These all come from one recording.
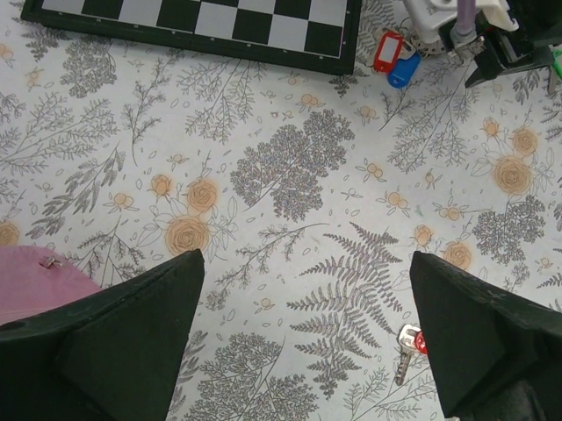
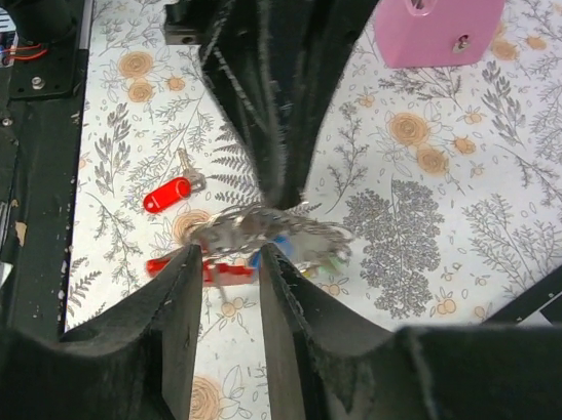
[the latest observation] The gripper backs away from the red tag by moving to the right.
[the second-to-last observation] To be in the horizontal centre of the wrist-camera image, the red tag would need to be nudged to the left.
